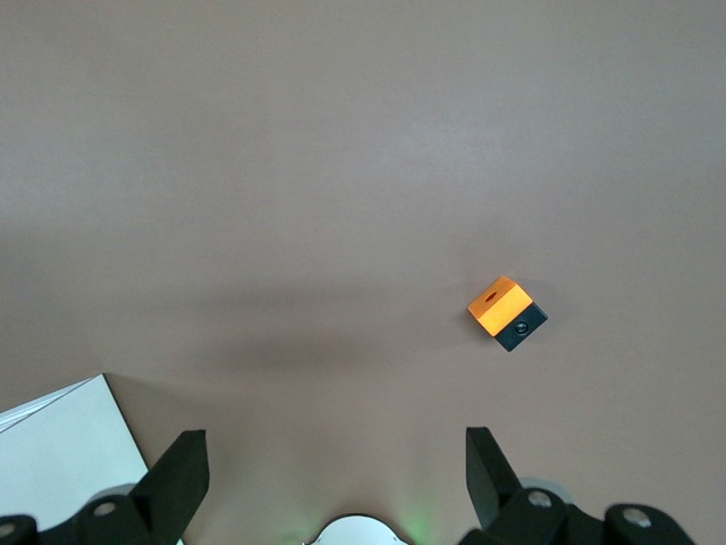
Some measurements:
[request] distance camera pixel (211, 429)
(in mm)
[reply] 708
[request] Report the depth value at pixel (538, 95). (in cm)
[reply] 60.6
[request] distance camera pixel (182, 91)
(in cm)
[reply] 62.6
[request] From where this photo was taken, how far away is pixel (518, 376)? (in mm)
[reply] 673
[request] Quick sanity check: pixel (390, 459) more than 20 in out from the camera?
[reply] Yes.
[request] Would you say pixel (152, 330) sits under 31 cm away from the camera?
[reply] No.
